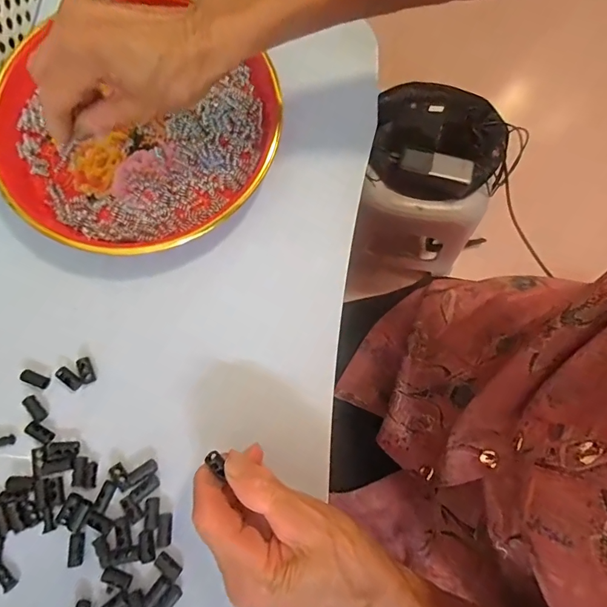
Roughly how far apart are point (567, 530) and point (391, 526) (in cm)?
23.1

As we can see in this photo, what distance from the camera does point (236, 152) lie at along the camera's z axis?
320mm

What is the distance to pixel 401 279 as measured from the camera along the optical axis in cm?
104.1

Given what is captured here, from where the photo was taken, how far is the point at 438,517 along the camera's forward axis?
375mm

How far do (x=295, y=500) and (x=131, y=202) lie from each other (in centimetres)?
24.4

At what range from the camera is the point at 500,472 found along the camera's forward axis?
320 mm

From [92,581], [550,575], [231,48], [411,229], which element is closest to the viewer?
[550,575]

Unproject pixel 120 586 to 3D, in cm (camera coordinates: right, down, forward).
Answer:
(-11.5, 17.7, 26.2)

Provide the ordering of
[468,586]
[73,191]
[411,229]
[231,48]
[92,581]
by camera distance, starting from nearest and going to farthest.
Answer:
[231,48], [92,581], [73,191], [468,586], [411,229]

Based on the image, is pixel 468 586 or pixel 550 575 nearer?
pixel 550 575

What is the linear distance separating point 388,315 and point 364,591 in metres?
0.277

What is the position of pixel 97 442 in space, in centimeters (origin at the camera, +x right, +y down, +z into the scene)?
(-14.3, 9.6, 28.7)

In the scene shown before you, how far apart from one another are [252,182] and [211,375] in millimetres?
158

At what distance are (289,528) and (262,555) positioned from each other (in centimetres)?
2.0

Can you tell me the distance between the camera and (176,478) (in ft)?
0.933

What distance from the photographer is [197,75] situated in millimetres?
243

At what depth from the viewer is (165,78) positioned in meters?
0.239

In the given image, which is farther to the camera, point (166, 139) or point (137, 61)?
point (166, 139)

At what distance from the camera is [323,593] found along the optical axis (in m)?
0.218

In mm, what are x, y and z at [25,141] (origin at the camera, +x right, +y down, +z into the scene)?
(-222, -130, 317)

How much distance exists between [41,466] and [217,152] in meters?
0.259

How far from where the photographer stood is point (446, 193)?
760 millimetres
